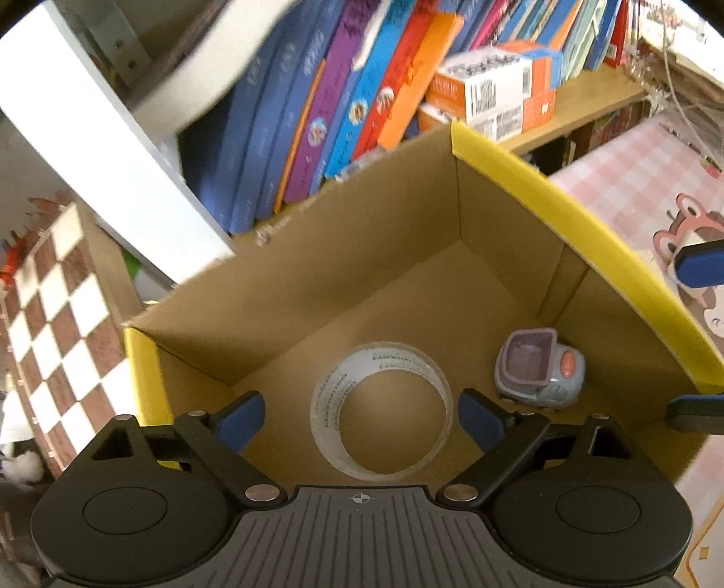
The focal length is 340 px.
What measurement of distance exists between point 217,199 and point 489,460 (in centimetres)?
25.8

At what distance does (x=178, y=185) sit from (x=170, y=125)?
0.043 meters

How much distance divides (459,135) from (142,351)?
0.738 feet

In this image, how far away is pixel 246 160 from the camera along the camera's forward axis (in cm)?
23.2

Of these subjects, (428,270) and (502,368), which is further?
(428,270)

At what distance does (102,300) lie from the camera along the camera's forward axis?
163 millimetres

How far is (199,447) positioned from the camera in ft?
0.260

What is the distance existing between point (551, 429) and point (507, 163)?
0.138 meters

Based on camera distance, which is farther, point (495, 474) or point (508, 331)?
point (508, 331)

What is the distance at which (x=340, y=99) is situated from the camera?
0.746ft

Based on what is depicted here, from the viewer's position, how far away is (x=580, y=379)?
16.7 cm

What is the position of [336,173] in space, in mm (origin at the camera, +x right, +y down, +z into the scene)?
(-23, -122, 278)

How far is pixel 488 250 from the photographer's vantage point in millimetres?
241

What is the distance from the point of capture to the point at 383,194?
0.637ft

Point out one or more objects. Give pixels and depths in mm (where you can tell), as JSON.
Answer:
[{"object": "small grey toy car", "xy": [539, 369], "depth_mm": 176}, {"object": "pink checked cloth", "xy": [634, 181], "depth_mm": 263}, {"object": "checkerboard", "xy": [50, 299]}, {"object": "cardboard box", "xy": [512, 154]}]

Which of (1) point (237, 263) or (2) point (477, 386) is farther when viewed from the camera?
(2) point (477, 386)

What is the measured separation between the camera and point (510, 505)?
49 mm

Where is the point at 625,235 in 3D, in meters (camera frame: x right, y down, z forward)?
(0.245, -0.072, 0.239)
